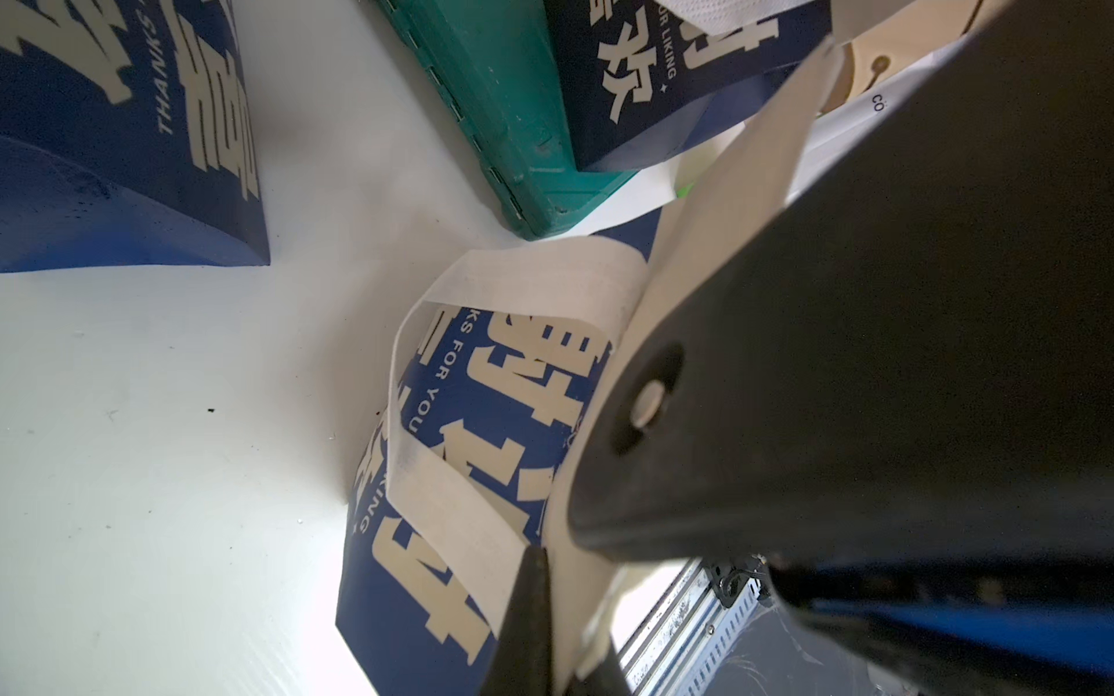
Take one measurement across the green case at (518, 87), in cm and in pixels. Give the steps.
Real size ≈ 8.5 cm
Endpoints: (458, 123), (556, 66)
Size in pixels = √((556 - 458)² + (123 - 66)²) = 113 px
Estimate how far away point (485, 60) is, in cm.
26.8
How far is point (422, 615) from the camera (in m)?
0.142
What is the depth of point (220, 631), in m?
0.230
